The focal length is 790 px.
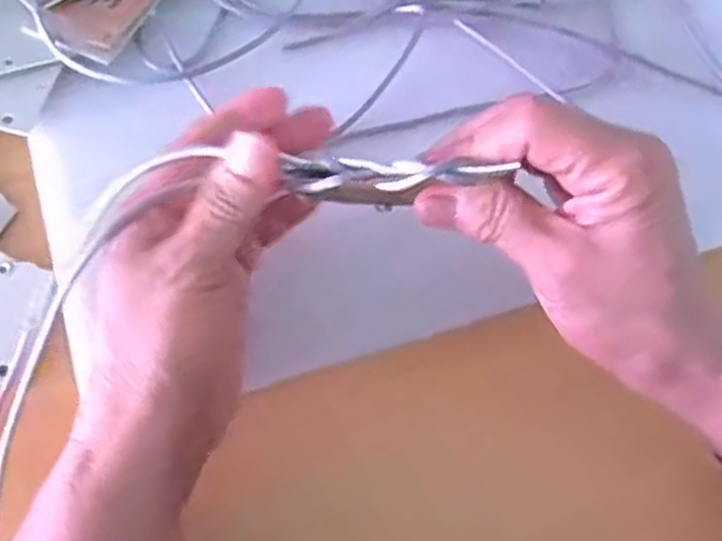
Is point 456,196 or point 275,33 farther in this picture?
point 275,33

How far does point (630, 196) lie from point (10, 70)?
0.28 metres

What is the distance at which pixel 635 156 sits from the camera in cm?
26.1

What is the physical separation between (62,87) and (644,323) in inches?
10.85

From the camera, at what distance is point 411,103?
388 mm

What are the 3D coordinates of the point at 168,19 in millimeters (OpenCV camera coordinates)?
(-97, -127, 387)

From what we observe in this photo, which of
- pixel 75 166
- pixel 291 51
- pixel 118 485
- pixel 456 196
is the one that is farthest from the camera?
pixel 291 51

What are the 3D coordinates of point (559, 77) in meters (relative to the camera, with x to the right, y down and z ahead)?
(0.099, -0.096, 0.398)

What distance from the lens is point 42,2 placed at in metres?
0.38

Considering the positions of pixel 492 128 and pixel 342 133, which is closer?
pixel 492 128

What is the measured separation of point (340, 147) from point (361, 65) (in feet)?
0.15

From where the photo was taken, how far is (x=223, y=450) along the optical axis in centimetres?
36.4

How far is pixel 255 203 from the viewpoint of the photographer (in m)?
0.27

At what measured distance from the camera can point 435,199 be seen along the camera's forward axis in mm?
280

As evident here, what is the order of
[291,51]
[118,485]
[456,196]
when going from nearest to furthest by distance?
[118,485]
[456,196]
[291,51]

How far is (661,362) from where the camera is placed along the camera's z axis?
280 mm

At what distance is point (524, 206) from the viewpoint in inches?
10.89

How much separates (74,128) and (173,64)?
59mm

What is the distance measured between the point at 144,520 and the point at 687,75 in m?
0.33

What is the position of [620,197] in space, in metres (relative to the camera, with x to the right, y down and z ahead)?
(0.084, -0.024, 0.263)

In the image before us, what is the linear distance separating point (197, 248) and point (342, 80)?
15.9 centimetres

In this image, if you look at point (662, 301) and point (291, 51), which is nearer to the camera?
point (662, 301)

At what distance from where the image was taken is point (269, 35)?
1.293 feet
